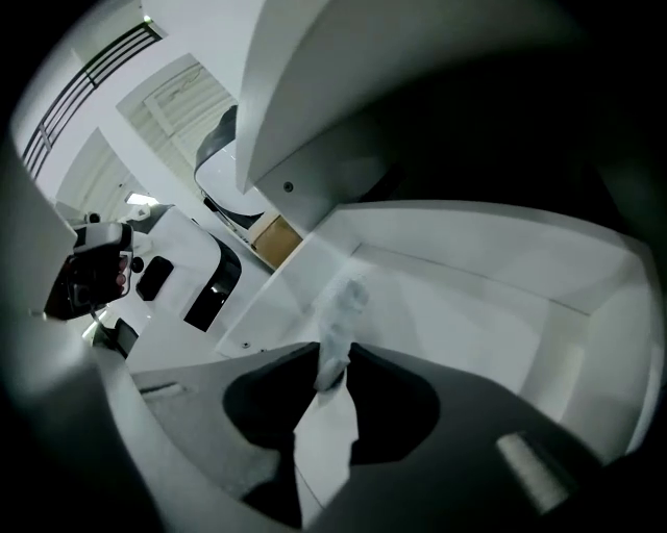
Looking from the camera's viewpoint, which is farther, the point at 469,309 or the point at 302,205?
the point at 302,205

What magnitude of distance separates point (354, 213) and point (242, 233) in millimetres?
683

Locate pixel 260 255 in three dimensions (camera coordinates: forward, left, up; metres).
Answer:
(0.345, 0.173, 0.024)

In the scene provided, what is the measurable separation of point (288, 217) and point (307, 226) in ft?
0.121

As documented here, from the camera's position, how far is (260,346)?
0.228 m

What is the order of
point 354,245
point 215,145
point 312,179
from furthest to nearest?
1. point 215,145
2. point 354,245
3. point 312,179

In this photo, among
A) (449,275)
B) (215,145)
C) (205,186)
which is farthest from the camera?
(205,186)

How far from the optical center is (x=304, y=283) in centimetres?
25.4

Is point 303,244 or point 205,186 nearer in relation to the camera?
point 303,244

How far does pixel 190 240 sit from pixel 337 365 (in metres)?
0.719

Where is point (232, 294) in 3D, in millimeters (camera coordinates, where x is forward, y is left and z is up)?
(576, 417, -116)

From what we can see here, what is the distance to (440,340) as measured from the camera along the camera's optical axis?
131mm

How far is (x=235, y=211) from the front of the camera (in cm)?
58.5

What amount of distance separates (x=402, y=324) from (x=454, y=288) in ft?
0.236

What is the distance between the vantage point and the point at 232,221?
645 millimetres

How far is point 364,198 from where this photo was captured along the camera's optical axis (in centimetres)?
30.3

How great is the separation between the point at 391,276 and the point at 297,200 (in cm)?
18.4

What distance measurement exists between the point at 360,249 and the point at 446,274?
0.153 meters

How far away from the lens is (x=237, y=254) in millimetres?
663

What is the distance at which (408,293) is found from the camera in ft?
0.606

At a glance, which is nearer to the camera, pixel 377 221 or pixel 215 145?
pixel 377 221

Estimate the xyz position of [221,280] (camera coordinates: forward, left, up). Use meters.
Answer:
(0.550, 0.453, -0.059)

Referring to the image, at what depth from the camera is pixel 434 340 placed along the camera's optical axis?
5.31 inches
